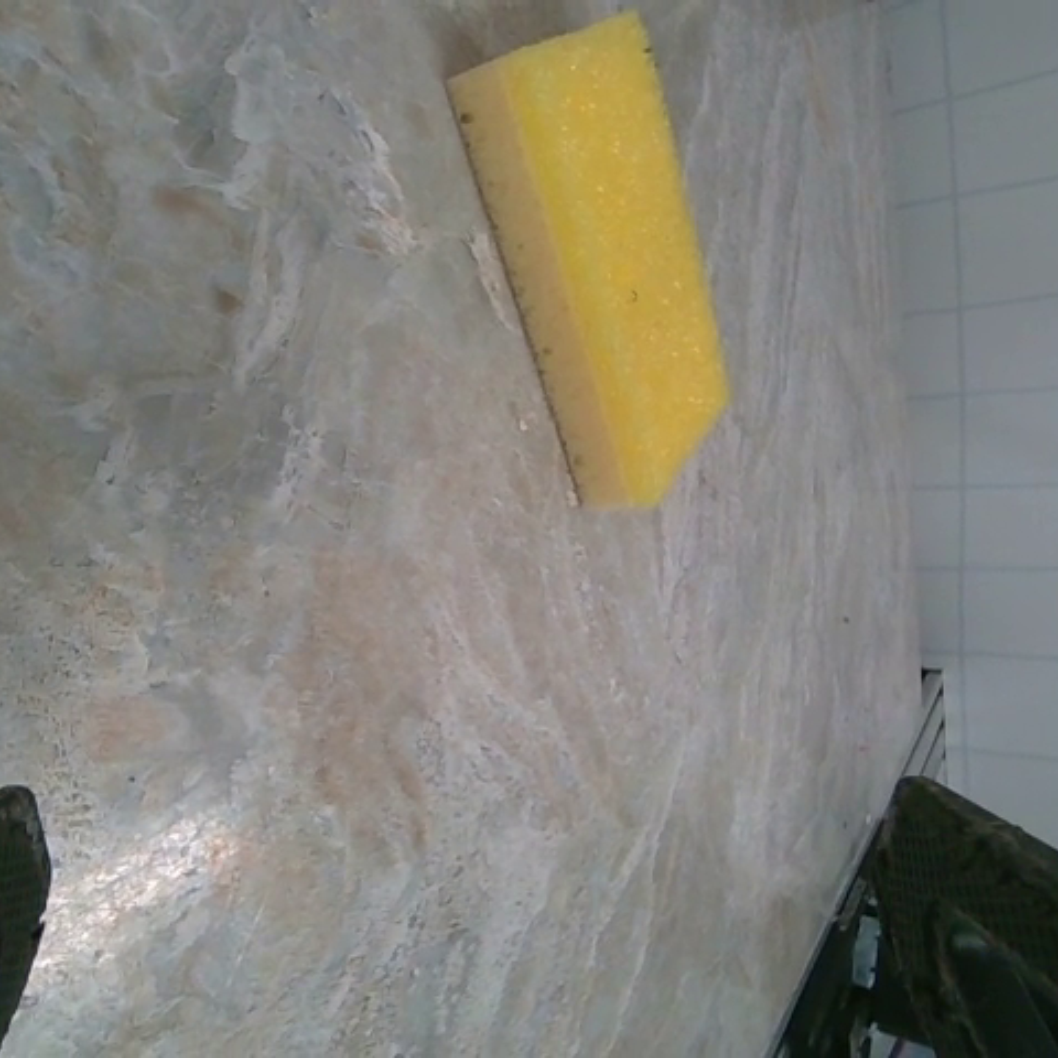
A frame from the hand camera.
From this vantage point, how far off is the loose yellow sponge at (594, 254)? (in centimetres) Approx. 20.5 centimetres
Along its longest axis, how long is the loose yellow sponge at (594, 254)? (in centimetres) Approx. 11.3 centimetres
